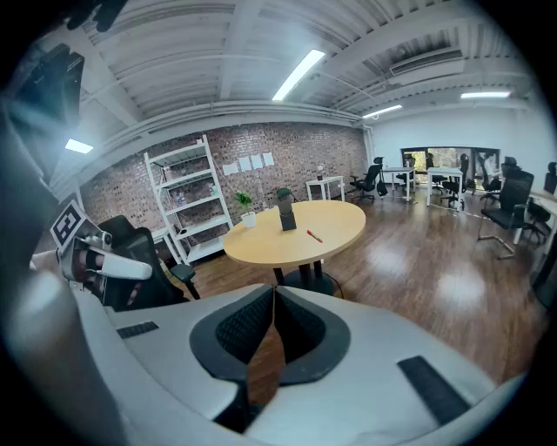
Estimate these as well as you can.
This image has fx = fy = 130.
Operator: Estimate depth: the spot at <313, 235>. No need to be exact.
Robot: 62 cm
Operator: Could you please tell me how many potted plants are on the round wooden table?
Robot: One
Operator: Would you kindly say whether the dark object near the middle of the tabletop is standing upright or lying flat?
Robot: Standing upright
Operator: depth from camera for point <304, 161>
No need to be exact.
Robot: 309 cm
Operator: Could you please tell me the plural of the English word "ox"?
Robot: Oxen
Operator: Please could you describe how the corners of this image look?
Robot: Dark, from the fisheye lens
